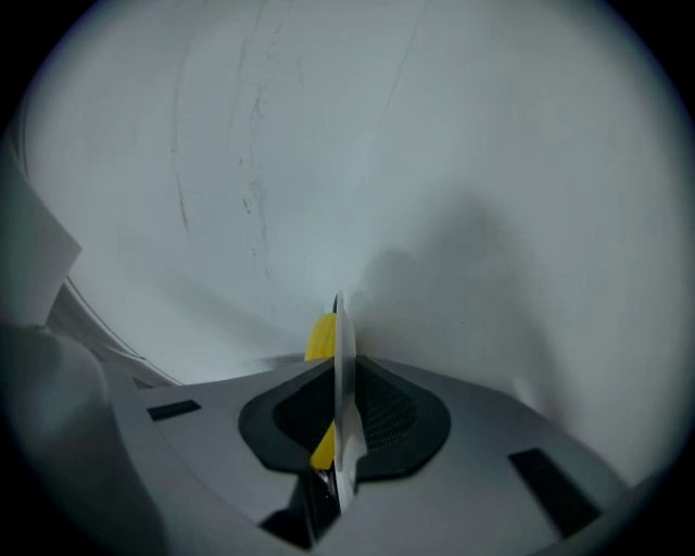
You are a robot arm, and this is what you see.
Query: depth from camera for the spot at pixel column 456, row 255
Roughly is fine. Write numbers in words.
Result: three inches
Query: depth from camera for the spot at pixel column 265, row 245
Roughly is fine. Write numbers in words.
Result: twelve inches
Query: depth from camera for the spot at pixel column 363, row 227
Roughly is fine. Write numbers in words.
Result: eight inches
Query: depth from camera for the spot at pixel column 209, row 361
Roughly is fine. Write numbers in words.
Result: twenty-six inches
